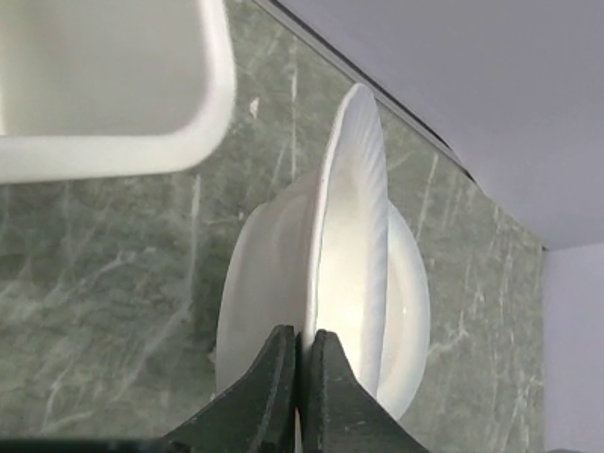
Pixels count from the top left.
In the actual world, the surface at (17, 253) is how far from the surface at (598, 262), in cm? Around 82.1 cm.
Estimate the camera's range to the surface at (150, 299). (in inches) Around 14.9 in.
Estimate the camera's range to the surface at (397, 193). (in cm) Around 61.6 cm.
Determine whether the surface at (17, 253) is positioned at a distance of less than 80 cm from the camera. Yes.
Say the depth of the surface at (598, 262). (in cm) Around 87.7 cm.
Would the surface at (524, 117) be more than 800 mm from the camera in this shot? No.
